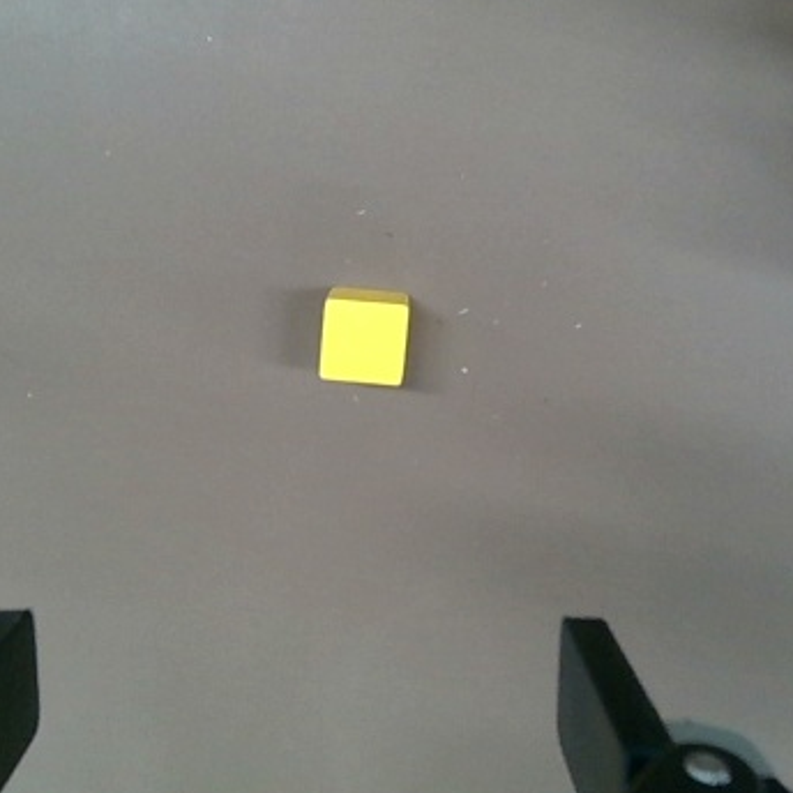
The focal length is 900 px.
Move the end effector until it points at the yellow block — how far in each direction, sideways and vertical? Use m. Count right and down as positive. 0.015, -0.013
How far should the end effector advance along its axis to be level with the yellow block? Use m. 0.363
